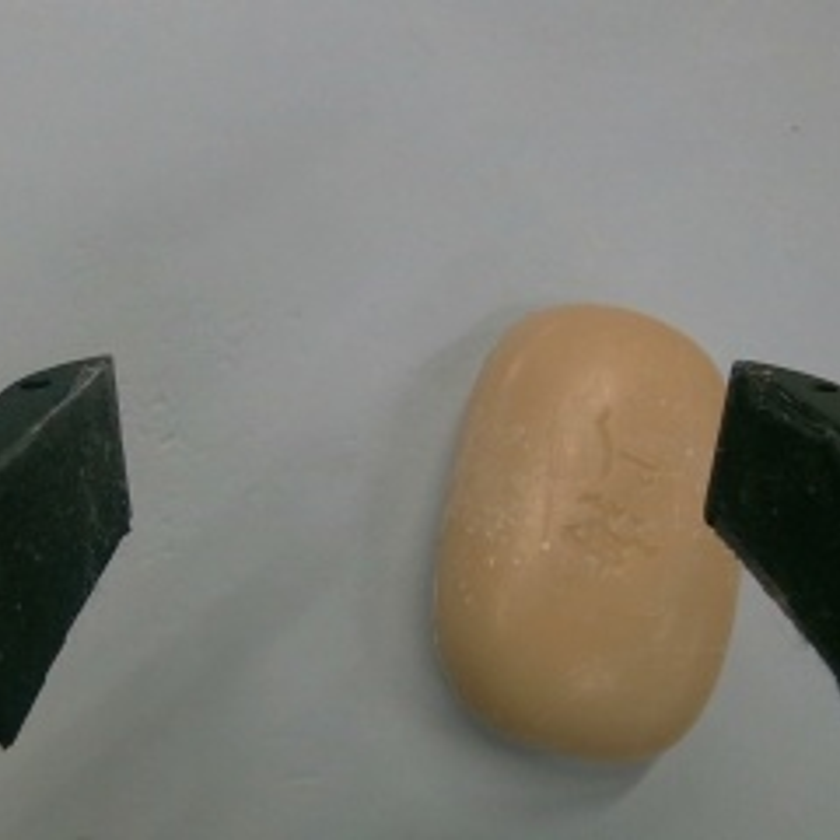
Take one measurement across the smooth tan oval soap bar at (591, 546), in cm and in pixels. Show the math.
Real size ≈ 8.5 cm
Edge pixels: (557, 751), (630, 313)
Size in pixels = sqrt((630 - 557)^2 + (751 - 313)^2) = 444 px
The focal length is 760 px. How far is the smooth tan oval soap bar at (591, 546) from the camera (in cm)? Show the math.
Depth = focal length * real size / size in pixels = 760 * 8.5 / 444 = 14.5 cm
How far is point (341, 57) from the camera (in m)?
0.209
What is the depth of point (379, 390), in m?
0.175
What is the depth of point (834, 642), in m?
0.080
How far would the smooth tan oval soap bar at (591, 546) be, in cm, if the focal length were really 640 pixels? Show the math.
Depth = focal length * real size / size in pixels = 640 * 8.5 / 444 = 12.3 cm
